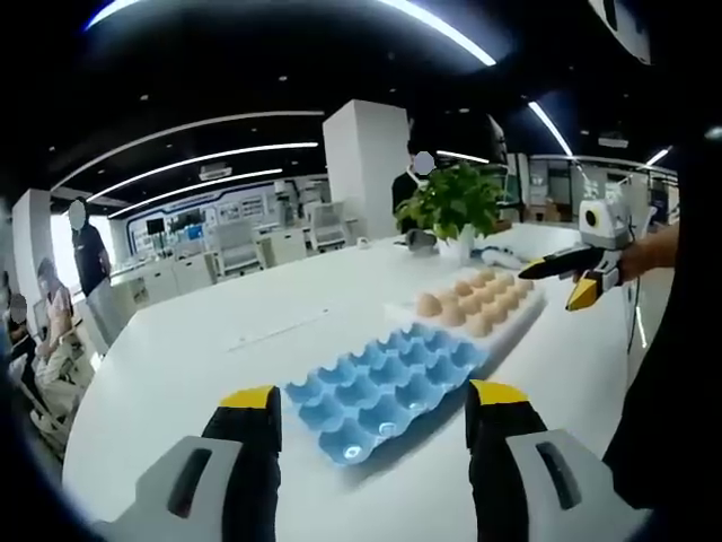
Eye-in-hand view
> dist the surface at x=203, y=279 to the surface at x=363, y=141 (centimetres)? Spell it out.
Two hundred seventy-two centimetres.
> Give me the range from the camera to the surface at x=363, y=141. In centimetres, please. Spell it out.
Three hundred three centimetres.
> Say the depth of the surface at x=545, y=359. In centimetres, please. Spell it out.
Twenty-eight centimetres.
